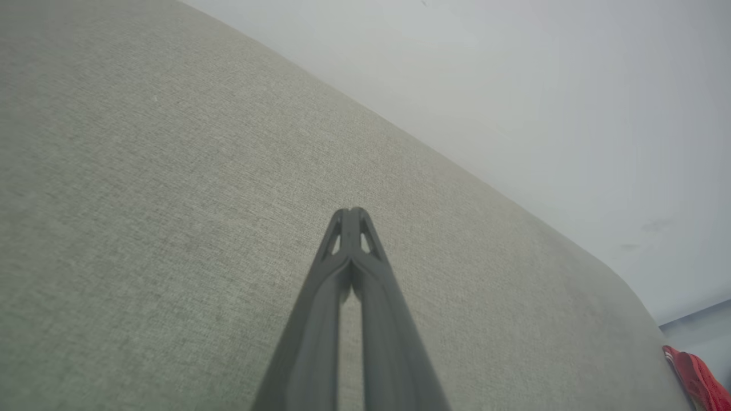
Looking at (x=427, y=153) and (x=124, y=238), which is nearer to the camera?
(x=124, y=238)

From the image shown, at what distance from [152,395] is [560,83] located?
2.383ft

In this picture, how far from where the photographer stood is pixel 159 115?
0.214 meters

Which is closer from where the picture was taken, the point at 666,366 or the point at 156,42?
the point at 156,42

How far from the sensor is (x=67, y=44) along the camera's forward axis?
21.7 centimetres

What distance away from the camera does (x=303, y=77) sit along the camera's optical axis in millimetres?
396

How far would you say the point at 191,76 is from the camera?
0.265m

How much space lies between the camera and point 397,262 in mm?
239

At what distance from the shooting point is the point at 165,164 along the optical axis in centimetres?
19.1

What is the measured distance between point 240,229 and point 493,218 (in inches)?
13.09

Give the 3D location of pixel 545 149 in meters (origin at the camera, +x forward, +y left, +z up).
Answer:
(0.637, -0.418, 0.109)

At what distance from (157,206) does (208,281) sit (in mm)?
58

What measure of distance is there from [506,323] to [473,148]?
478mm

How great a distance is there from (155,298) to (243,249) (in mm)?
52

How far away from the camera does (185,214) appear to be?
17.6cm

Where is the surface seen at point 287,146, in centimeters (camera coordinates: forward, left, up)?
(26.4, 7.2, 4.7)

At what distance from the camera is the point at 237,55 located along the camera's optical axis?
0.341m

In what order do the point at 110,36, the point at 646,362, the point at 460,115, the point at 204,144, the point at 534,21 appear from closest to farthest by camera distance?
1. the point at 204,144
2. the point at 110,36
3. the point at 646,362
4. the point at 534,21
5. the point at 460,115

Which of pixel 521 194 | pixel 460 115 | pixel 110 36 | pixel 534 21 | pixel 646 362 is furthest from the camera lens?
pixel 521 194

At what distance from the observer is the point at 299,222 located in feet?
0.705

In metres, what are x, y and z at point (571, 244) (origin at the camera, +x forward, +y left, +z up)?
(0.522, -0.394, -0.090)

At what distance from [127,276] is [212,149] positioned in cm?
10.9

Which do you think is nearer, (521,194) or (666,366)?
(666,366)
